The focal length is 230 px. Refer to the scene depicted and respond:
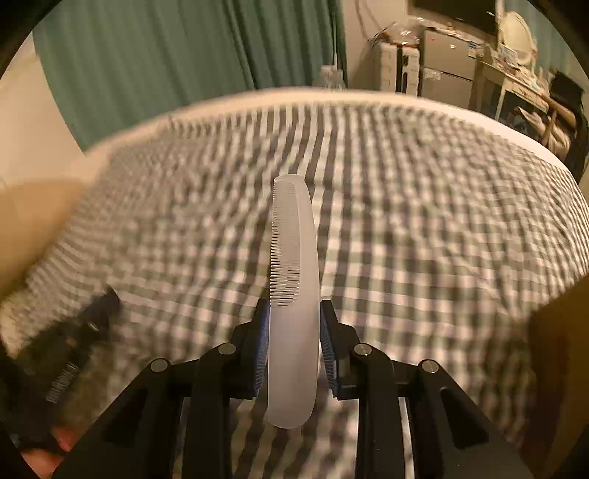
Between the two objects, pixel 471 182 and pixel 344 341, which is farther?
pixel 471 182

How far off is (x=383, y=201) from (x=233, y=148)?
0.213m

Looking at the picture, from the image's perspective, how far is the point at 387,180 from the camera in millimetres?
214

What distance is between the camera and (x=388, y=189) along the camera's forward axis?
8.18 inches

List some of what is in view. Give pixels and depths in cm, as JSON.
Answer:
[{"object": "frosted translucent plastic comb", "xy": [295, 287], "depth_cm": 12.5}]

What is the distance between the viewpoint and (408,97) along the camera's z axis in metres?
0.329

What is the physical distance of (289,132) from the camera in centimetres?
28.4

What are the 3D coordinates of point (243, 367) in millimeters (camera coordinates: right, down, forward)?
(-18, 43, 72)

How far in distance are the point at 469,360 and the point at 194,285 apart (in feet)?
0.790

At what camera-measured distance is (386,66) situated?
101.8 cm

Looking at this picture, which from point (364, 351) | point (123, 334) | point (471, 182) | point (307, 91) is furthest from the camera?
point (307, 91)

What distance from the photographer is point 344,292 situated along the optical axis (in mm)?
165

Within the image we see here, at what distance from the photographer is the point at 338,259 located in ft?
0.589

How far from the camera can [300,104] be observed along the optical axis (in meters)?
0.326

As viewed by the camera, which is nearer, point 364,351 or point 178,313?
point 364,351

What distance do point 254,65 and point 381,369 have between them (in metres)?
2.245

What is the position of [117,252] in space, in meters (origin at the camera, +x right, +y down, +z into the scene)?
(-0.231, 0.007, 0.231)

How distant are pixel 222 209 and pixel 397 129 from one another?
0.248m
